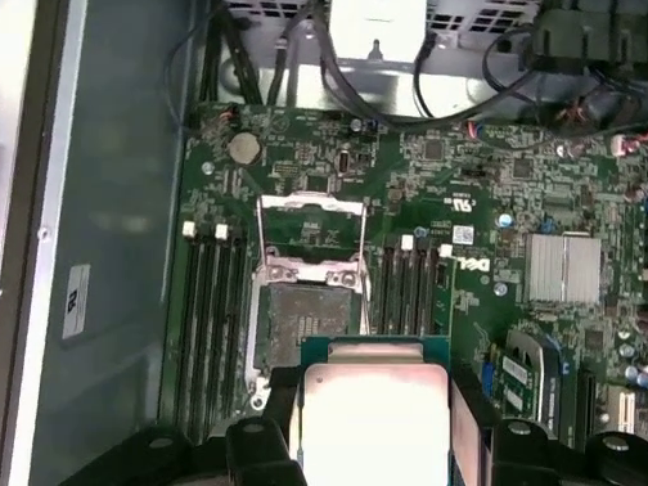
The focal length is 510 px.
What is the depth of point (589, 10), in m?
0.262
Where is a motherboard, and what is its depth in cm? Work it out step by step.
Location: (327, 223)
Opposite edges: (172, 271), (645, 281)
Size in the image = sqrt((645 - 172)**2 + (281 - 271)**2) = 473 px
Real size ~ 30.3 cm
Distance = focal length * real size / size in the image = 510 * 30.3 / 473 = 32.7 cm
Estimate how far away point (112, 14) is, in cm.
21.7
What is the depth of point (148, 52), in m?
0.269
